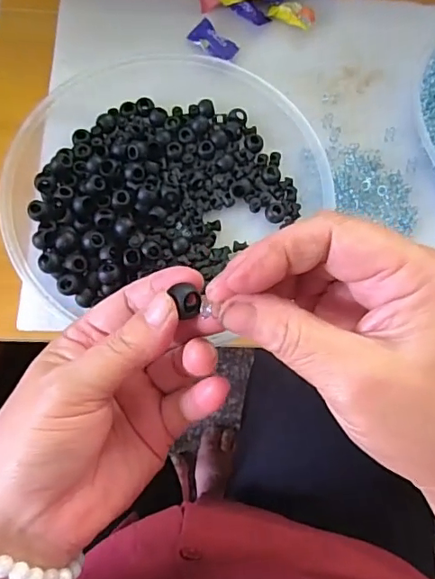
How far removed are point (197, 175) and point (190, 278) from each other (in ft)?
0.656

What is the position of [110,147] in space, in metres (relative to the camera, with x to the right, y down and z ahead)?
(-0.085, -0.113, 0.401)

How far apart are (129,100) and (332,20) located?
0.215m

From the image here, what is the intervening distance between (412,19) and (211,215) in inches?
11.66

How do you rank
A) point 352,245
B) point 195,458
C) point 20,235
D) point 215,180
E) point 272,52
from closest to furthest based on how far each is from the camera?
point 352,245, point 20,235, point 215,180, point 272,52, point 195,458

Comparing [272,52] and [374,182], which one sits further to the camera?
[272,52]

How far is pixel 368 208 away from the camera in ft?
1.322

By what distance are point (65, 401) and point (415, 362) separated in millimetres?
134

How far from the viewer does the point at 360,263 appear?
0.609 ft

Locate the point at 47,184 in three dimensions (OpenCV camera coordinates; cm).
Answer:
(-12.7, -7.9, 38.0)

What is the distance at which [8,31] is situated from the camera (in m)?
0.474

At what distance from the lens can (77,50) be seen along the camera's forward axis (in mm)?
452

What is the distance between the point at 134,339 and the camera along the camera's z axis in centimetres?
21.3

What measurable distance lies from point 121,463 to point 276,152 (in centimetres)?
27.8

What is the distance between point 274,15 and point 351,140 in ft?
0.489

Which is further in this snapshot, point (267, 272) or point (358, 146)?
point (358, 146)

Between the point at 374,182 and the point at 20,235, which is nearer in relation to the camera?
the point at 20,235

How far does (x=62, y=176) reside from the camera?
1.283 ft

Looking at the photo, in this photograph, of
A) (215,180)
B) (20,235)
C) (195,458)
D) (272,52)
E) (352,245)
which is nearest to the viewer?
(352,245)

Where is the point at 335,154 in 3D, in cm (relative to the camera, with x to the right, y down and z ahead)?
(9.8, -11.3, 42.1)

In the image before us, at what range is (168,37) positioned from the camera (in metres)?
0.462

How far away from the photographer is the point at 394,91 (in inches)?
17.82

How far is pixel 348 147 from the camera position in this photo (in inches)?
16.67
